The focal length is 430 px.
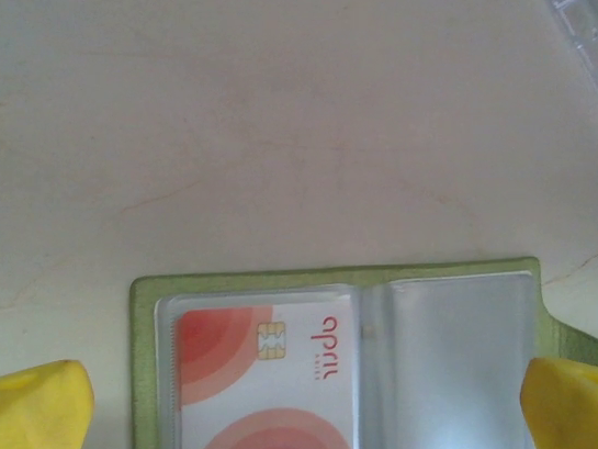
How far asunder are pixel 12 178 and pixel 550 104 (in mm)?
204

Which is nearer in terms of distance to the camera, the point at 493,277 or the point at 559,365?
the point at 559,365

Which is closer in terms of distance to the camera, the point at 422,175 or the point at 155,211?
the point at 155,211

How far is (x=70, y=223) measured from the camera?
12.7 centimetres

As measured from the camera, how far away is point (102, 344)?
12.9cm

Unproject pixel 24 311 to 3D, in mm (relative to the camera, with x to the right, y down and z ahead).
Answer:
(-79, 25, 123)

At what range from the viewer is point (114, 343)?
13.0 cm

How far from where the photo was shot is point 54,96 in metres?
0.126

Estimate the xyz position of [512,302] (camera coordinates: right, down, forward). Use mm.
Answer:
(88, 32, 176)

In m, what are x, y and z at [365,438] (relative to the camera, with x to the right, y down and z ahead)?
(0.023, 0.073, 0.148)

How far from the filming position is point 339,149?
0.154m

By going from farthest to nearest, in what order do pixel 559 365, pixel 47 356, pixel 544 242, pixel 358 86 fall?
pixel 544 242
pixel 358 86
pixel 47 356
pixel 559 365

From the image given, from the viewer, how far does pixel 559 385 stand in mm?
81

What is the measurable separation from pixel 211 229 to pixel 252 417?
6.0 centimetres

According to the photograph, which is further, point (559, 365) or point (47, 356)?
point (47, 356)

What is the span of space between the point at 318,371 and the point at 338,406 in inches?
0.56

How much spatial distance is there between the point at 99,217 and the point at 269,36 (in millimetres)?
82

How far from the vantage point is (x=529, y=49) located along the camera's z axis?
0.181 metres

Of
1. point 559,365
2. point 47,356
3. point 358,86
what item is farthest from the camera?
point 358,86

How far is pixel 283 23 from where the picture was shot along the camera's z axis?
148mm

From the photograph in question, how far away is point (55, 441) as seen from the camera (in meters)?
0.083

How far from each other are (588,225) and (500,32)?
93 mm

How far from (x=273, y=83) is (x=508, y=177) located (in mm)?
104
